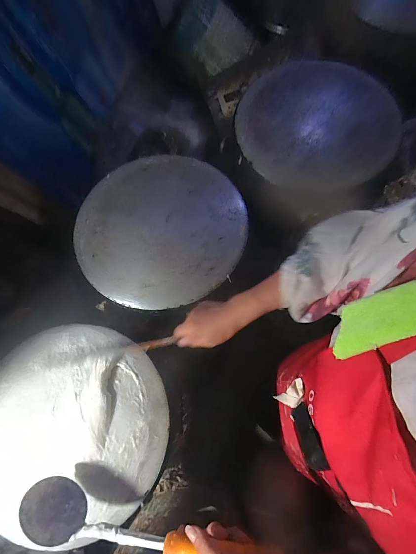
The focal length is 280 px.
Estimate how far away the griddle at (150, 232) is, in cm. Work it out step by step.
Edge pixels: (73, 232), (248, 232)
Real size ≈ 37.7 cm
Size in pixels = 248 - 73 = 175 px
Distance from the camera = focal length · real size / size in pixels = 280 · 37.7 / 175 = 60.3 cm
